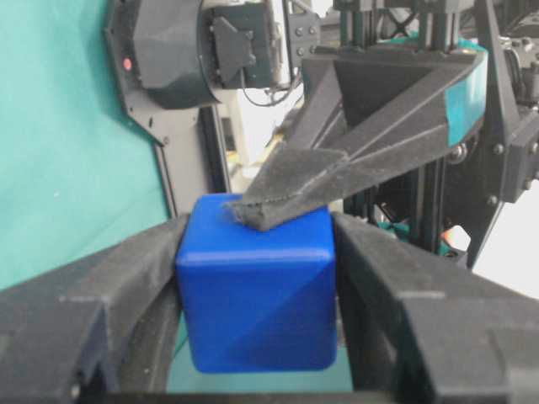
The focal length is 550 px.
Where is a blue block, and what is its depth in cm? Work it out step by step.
Position in the image: (255, 290)
Opposite edges: (178, 285), (335, 281)
Size in pixels = sqrt((335 - 178)^2 + (285 - 281)^2) = 157 px
Physical size: about 3.7 cm
Distance = focal length * physical size / size in pixels = 550 * 3.7 / 157 = 13.0 cm
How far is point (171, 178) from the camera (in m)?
0.632
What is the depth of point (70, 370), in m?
0.078
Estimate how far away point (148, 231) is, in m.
0.135
